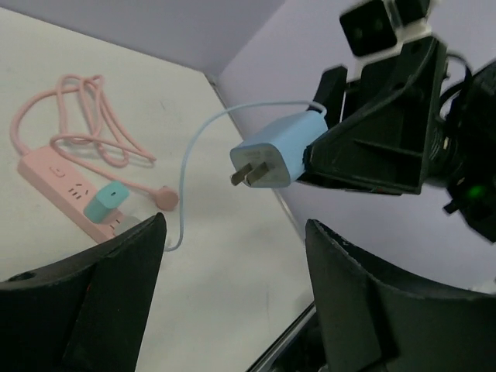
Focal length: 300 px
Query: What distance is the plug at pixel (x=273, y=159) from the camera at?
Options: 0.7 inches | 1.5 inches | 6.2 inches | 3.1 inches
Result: 6.2 inches
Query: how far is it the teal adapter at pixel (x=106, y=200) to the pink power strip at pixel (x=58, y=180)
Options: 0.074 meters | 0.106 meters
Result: 0.074 meters
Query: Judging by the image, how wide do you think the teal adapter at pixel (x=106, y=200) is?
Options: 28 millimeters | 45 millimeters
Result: 28 millimeters
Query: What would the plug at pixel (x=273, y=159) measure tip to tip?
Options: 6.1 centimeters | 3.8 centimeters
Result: 6.1 centimeters
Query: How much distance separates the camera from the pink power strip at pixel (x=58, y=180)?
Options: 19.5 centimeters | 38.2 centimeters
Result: 38.2 centimeters
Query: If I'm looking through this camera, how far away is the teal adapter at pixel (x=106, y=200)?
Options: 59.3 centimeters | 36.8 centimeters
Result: 36.8 centimeters
